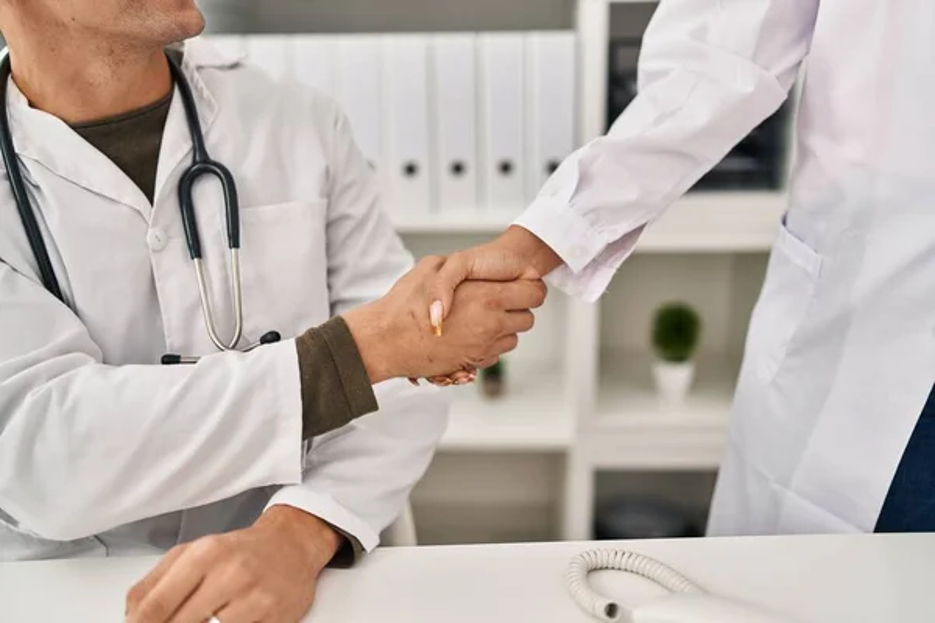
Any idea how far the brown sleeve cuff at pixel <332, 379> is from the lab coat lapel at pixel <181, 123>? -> Looks like 0.35 m.
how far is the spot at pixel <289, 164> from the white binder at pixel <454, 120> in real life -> The distance is about 0.67 m.
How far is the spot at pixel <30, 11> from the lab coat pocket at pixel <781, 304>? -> Roughly 0.86 m in a straight line.
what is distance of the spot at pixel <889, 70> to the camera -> Roughly 1.43 m from the viewpoint.
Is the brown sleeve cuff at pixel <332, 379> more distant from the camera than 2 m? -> no
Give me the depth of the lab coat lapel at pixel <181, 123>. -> 1.54 m from the camera.
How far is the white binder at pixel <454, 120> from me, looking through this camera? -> It's roughly 2.23 m from the lens.
